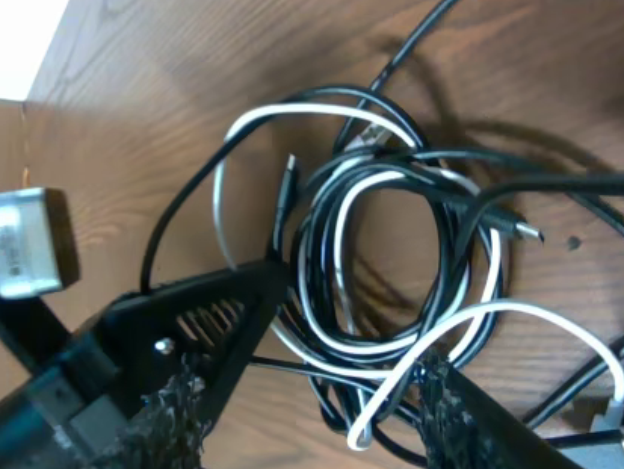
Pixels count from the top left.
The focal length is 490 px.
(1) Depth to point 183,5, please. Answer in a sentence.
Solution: Along the camera's viewing axis, point 183,5 is 38.3 cm out.
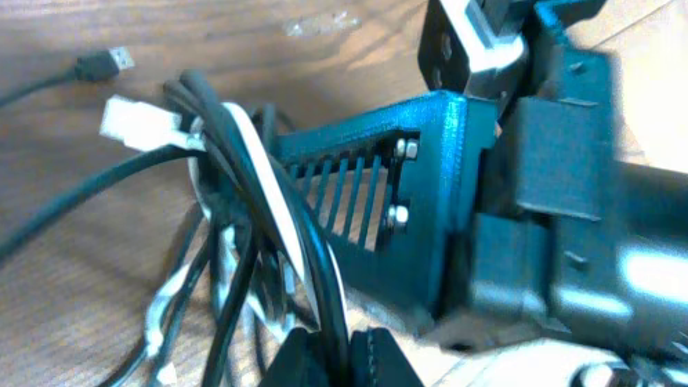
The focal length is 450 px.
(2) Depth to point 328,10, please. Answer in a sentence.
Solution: Along the camera's viewing axis, point 328,10 is 40.1 cm out.
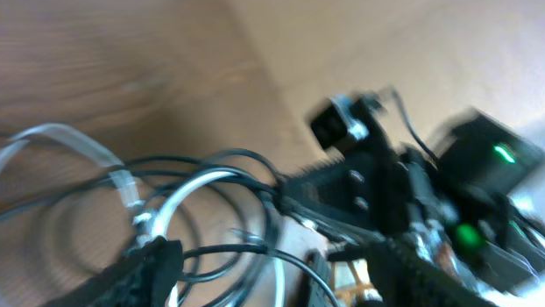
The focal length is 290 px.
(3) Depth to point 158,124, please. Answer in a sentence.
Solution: Along the camera's viewing axis, point 158,124 is 39.3 cm out.
